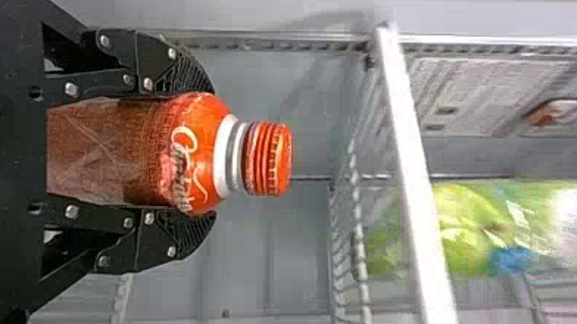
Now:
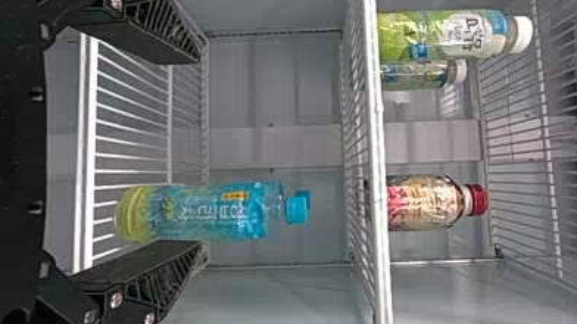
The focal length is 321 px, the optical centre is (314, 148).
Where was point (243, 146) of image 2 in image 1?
out of view
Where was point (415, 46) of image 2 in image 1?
[507, 252]
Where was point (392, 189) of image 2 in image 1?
out of view
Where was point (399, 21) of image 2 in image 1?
[463, 200]
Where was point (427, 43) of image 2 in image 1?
[529, 247]
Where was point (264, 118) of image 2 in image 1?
[215, 306]
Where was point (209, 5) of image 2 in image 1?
hidden
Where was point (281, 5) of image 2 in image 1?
hidden
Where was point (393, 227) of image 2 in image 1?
out of view
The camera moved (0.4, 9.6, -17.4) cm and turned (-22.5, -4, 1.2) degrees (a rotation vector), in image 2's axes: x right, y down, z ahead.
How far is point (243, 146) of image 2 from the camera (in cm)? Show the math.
Match in image 1: out of view, so can't triangulate
Estimated depth ≈ 65.1 cm
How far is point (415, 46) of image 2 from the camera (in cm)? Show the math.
Match in image 1: (507, 252)
Lens distortion: small
Without the rotation = (507, 252) rotated by (22.5, 4, -1.2) degrees = (530, 120)
Disparity in x = 530 - 415 = 115 px
Pixels from centre = 530 - 314 = 216 px
Depth = (focal length * move right - pixels from centre * move ahead) / disparity = (321 * 0.4 - 216 * (-17.4)) / 115 = (128.4 - (-3758.4)) / 115 = 3886.8 / 115 = 33.8 cm
